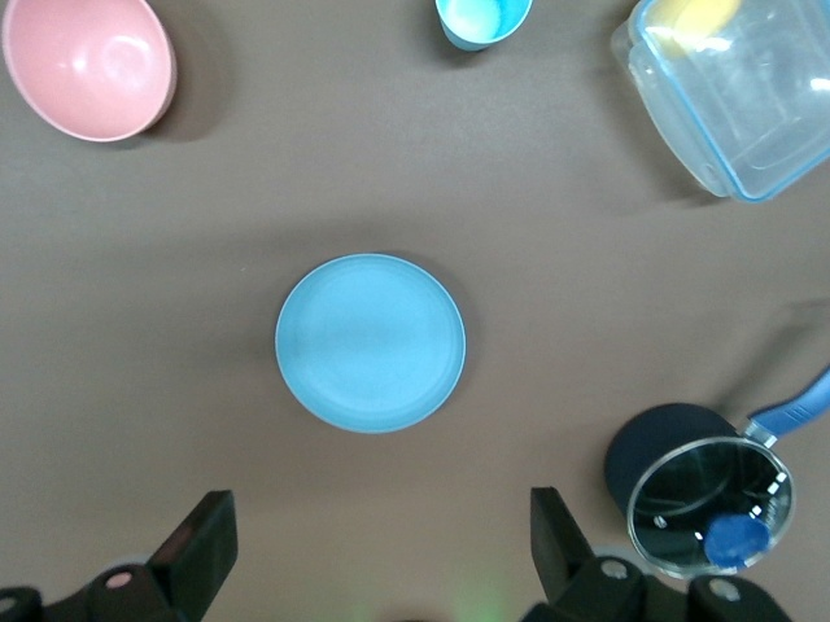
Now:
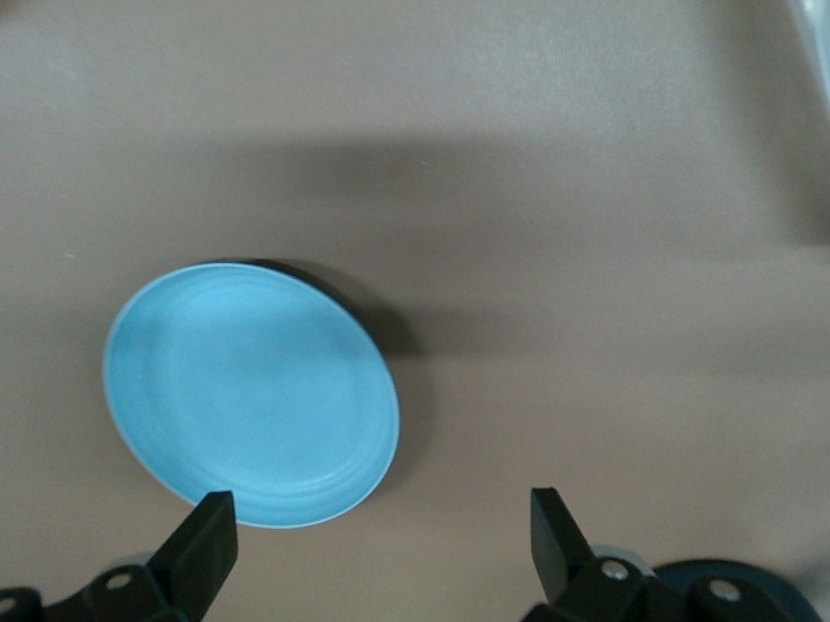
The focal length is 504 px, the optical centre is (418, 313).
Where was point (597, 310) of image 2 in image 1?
[568, 253]
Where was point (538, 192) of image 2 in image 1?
[526, 191]
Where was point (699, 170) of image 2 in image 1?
[608, 168]
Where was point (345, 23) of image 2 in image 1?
[411, 114]
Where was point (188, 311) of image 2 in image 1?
[322, 293]
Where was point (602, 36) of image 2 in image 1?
[547, 107]
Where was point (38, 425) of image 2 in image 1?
[211, 394]
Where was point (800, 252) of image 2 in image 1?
[669, 204]
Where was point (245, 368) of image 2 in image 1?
[360, 325]
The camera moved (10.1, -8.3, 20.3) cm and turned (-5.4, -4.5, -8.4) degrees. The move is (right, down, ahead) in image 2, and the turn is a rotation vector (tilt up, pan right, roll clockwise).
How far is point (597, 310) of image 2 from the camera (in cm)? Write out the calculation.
In image 1: (568, 253)
Lens distortion: small
Without the rotation = (568, 253) rotated by (5.4, 4.5, 8.4) degrees = (626, 229)
Parallax in y = 229 − 310 = -81 px
Pixels from centre = 229 − 313 = -84 px
Depth = (focal length × move down − pixels from centre × move ahead) / parallax = (504 × (-8.3) − (-84) × 20.3) / (-81) = (-4183.2 − (-1705.2)) / (-81) = -2478 / (-81) = 30.6 cm
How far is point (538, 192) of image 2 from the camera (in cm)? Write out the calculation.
In image 1: (526, 191)
Lens distortion: small
Without the rotation = (526, 191) rotated by (5.4, 4.5, 8.4) degrees = (593, 157)
Parallax in x = 593 − 538 = 55 px
Pixels from centre = 593 − 418 = 175 px
Depth = (focal length × move right − pixels from centre × move ahead) / parallax = (504 × 10.1 − 175 × 20.3) / 55 = (5090.4 − 3552.5) / 55 = 1537.9 / 55 = 28.0 cm
